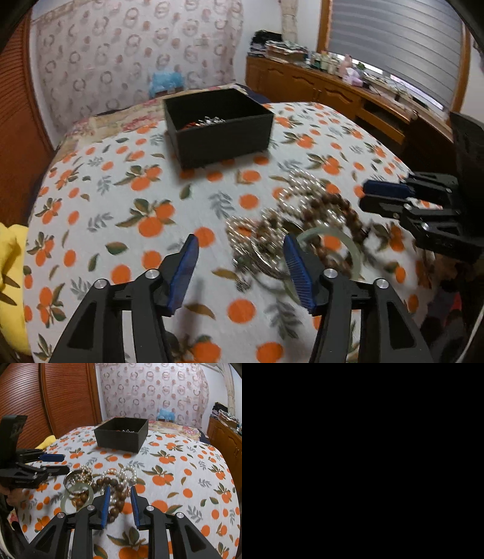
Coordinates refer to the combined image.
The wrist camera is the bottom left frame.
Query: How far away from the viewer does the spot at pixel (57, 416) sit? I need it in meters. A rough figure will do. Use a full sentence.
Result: The depth of the spot at pixel (57, 416) is 0.79 meters.
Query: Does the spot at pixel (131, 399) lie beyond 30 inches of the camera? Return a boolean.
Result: true
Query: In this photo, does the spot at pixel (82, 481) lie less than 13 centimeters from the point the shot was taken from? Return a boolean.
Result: false
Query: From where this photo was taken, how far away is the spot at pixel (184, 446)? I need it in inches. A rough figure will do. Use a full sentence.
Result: Along the camera's viewing axis, the spot at pixel (184, 446) is 10 inches out.
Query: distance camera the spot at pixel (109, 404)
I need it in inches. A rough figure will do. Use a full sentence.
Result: The z-distance from the camera to the spot at pixel (109, 404) is 81 inches.
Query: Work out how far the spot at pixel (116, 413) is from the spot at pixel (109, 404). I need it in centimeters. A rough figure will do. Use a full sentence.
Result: The distance separating the spot at pixel (116, 413) and the spot at pixel (109, 404) is roughly 29 centimeters.
